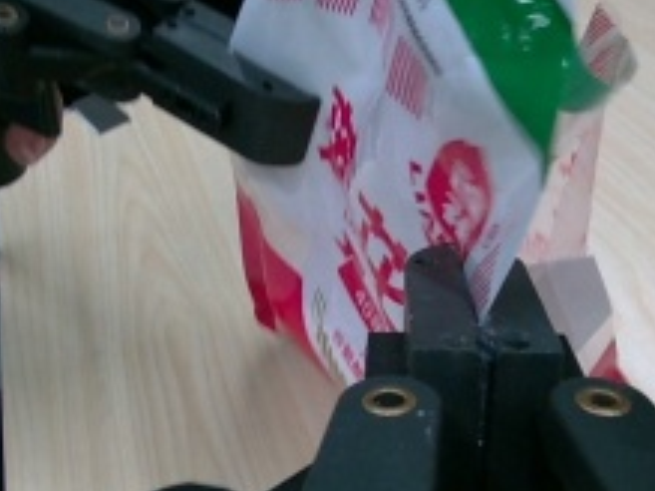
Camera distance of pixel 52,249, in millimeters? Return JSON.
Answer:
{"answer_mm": 342}
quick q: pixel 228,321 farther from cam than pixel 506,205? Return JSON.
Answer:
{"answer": true}
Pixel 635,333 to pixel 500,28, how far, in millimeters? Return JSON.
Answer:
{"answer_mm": 212}
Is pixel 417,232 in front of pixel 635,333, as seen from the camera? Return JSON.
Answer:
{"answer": true}
